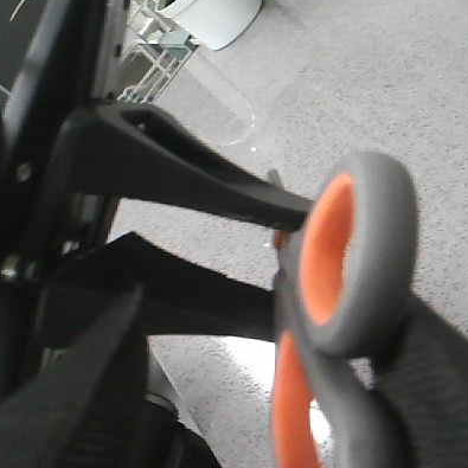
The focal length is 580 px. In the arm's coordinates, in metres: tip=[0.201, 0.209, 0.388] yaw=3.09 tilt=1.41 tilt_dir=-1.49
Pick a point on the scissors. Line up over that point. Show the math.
Scissors: pixel (370, 243)
Going straight down, the gripper lands at: (292, 351)
Gap right in the picture ≈ 0.034 m
Gap up in the picture ≈ -0.013 m (as if seen from straight overhead; perspective puts the point's pixel above the landing spot)
Picture right, in the arm's axes = (cos(yaw), sin(yaw)) = (cos(3.09), sin(3.09)) = (-0.999, 0.052)
Picture up, in the arm's axes = (-sin(yaw), cos(yaw)) = (-0.052, -0.999)
Move = gap right × picture right + gap up × picture up = 0.034 × (-0.999, 0.052) + (-0.013) × (-0.052, -0.999) = (-0.033, 0.015) m
Goal = tip + move = (0.201, 0.209) + (-0.033, 0.015) = (0.168, 0.224) m
Length of the move = √((-0.033)² + 0.015²) = 0.036 m
Lined up before the move (within 0.02 m)? 0.036 ≥ 0.02, so no
